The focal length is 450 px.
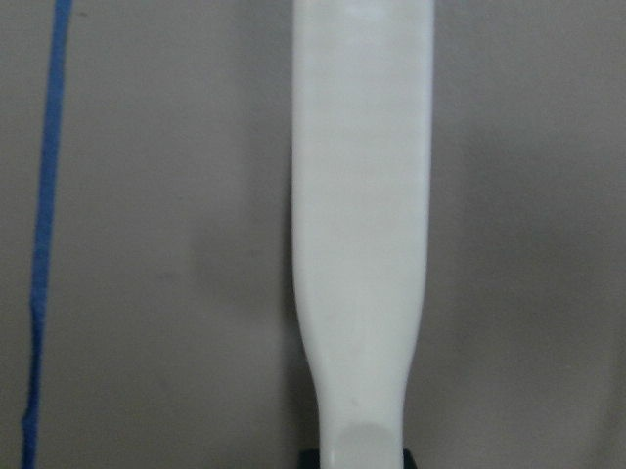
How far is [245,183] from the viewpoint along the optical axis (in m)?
0.237

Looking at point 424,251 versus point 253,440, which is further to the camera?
point 253,440

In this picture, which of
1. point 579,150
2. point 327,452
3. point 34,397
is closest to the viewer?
point 327,452

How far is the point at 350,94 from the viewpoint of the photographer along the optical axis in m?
0.134

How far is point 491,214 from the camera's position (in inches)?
9.08

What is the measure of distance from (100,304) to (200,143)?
102mm

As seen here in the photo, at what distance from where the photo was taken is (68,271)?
24.3 centimetres

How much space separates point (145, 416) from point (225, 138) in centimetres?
15.8

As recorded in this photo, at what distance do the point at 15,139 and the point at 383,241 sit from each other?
0.216m

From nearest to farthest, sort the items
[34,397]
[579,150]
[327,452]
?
[327,452] → [579,150] → [34,397]

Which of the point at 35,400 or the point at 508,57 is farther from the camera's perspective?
the point at 35,400

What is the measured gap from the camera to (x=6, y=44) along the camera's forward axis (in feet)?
0.784

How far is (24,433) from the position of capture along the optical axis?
0.249 metres

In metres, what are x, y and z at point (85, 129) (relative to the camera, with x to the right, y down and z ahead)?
(-0.121, -0.055, 0.240)

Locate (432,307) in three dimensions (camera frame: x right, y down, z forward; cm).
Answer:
(6.2, 3.9, 23.5)

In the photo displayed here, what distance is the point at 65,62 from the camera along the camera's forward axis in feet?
0.785

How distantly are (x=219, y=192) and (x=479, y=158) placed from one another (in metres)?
0.135

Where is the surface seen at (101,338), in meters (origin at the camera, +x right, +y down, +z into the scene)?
(-0.115, 0.057, 0.244)

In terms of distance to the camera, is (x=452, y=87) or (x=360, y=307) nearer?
(x=360, y=307)

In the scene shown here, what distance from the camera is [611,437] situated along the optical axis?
23.4 centimetres

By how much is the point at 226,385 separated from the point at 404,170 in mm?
168

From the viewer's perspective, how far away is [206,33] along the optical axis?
0.237m

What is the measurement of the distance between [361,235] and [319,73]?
0.162 ft
